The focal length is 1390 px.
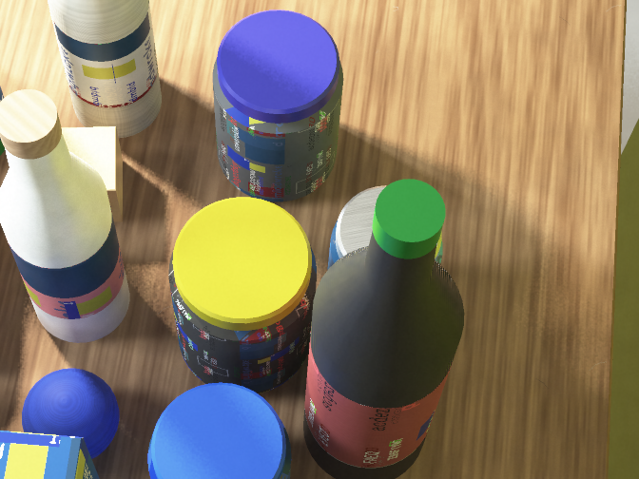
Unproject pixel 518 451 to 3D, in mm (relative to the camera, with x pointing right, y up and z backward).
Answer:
(123, -131, -856)

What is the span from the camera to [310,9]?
99.0cm

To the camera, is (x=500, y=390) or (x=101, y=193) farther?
(x=500, y=390)

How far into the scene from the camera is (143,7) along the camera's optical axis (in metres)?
0.834

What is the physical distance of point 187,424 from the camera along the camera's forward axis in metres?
0.755

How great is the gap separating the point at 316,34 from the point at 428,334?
25.5 centimetres

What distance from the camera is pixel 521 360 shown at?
882mm

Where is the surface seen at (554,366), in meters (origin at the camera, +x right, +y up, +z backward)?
(0.150, -0.081, -0.881)

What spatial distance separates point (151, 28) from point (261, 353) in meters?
0.222

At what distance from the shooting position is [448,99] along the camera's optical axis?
3.157 ft

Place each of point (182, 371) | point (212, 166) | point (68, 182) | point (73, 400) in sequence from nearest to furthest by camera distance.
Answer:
point (68, 182), point (73, 400), point (182, 371), point (212, 166)

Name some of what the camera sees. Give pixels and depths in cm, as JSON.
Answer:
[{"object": "ball", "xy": [72, 408], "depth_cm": 80.0}, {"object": "jar", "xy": [243, 294], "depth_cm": 76.5}, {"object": "bottle", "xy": [59, 223], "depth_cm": 73.9}]

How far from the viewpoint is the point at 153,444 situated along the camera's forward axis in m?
0.751

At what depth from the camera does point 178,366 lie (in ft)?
2.861

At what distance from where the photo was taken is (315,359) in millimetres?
713

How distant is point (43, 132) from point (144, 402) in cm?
24.1

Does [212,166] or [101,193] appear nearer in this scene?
[101,193]

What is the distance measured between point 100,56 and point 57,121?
6.84 inches
